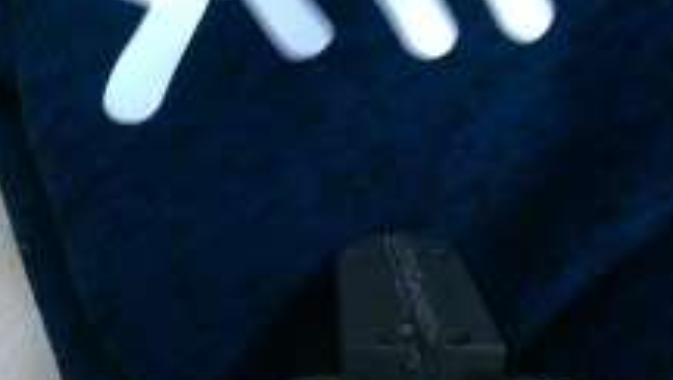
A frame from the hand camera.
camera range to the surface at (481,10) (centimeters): 13.1
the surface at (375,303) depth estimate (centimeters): 8.9
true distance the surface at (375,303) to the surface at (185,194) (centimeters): 4.5
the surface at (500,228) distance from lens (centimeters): 11.8
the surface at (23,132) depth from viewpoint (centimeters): 13.5
